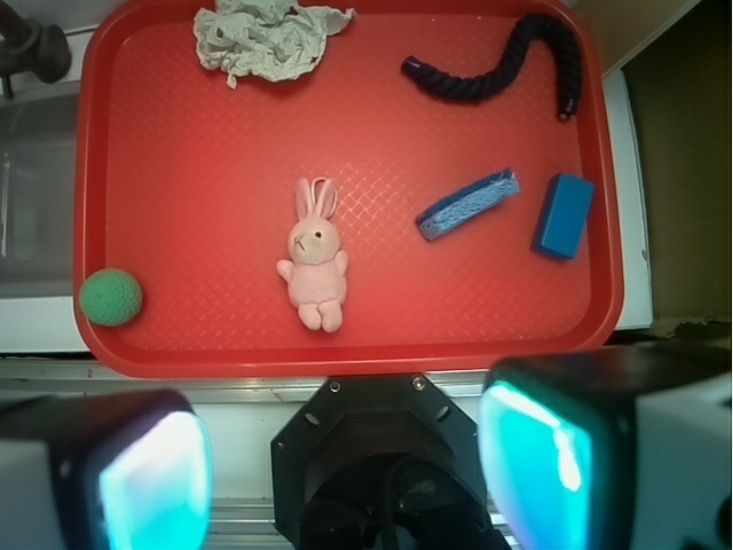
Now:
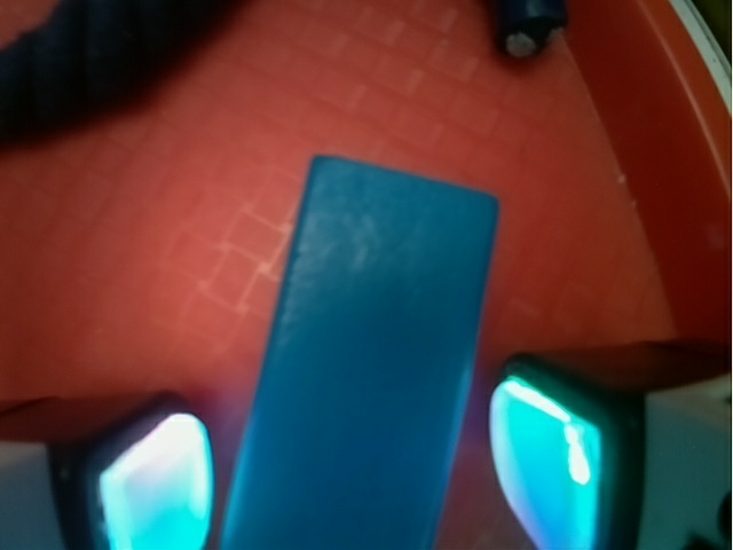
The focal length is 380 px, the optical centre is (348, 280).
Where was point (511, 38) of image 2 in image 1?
[561, 114]
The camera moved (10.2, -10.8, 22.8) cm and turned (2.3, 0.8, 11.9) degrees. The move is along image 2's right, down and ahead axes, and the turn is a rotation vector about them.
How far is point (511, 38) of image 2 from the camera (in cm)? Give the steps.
Match in image 1: (561, 114)
Lens distortion: too large to triangulate
Depth by eye: about 7.0 cm
